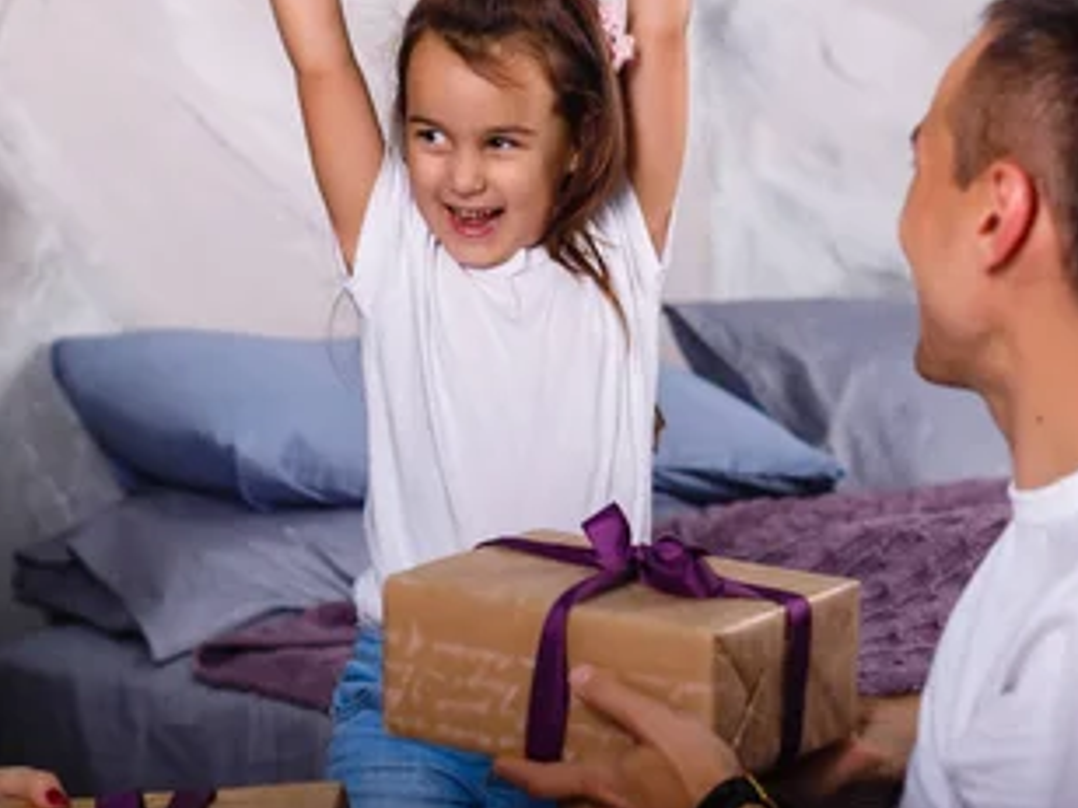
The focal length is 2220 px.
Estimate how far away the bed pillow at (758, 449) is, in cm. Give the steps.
Endpoints: (659, 379), (843, 476)
Actual size ≈ 30.4 cm
Size in pixels = √((843 - 659)² + (476 - 379)²) = 208 px
Distance from the camera = focal length · actual size / size in pixels = 2220 · 30.4 / 208 = 324.5 cm
